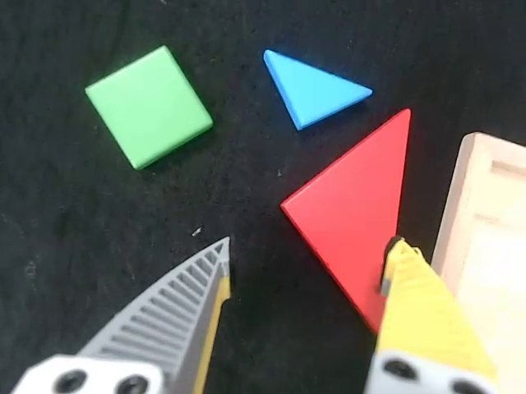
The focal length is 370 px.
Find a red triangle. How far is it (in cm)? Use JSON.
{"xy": [343, 213], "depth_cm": 15.0}
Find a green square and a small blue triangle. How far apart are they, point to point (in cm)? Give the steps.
Green square: at (146, 103), depth ≈ 14.3 cm
Small blue triangle: at (313, 93), depth ≈ 15.2 cm
Difference in the image plane ≈ 6.5 cm
Depth difference = 15.2 - 14.3 = 0.9 cm
Distance = √(difference in the image plane² + depth difference²) = √(6.5² + 0.9²) = 6.6 cm
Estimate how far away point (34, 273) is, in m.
0.144
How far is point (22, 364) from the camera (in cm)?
14.3
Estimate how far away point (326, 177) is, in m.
0.150
